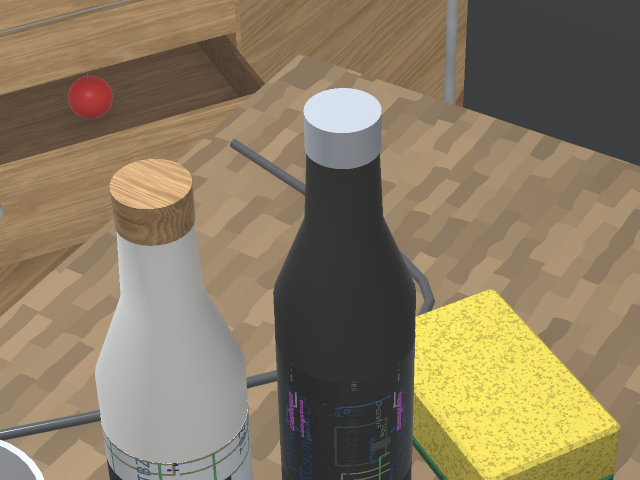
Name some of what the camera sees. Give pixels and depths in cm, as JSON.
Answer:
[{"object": "bottle", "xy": [168, 344], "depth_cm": 62.4}]

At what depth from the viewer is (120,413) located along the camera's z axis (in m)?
0.640

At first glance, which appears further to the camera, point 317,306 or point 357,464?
point 357,464

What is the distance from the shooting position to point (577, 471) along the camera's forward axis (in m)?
0.768

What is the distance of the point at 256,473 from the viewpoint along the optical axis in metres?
0.799

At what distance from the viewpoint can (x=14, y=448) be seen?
2.298ft

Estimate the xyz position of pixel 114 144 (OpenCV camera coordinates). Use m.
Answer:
(-0.261, -0.121, 2.095)

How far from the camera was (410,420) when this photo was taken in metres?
0.726

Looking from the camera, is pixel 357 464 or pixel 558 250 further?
pixel 558 250

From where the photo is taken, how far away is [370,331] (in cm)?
66.9

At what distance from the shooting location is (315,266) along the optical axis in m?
0.661

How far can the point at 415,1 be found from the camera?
286.1cm

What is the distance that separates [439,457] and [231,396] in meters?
0.171

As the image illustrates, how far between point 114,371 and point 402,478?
0.165 meters

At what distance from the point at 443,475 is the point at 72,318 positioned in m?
0.228

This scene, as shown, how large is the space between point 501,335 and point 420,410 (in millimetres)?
60

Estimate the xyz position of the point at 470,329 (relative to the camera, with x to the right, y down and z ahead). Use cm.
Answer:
(7.5, 4.4, 81.7)

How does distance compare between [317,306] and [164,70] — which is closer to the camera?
[317,306]
